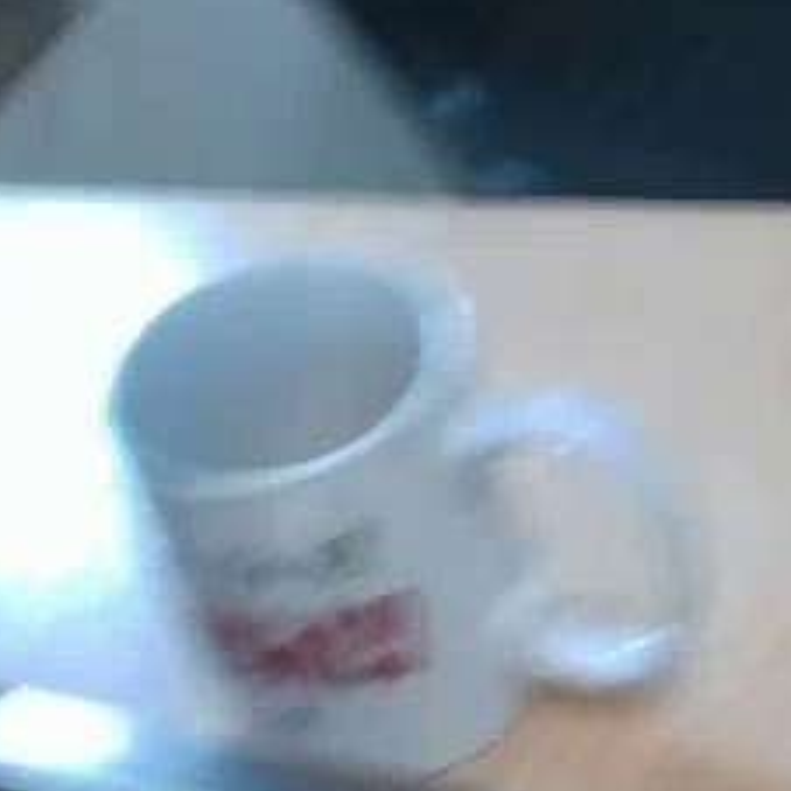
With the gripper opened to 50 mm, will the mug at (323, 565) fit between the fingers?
no
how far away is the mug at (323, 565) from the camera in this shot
The mug at (323, 565) has a depth from the camera of 42.7 cm.
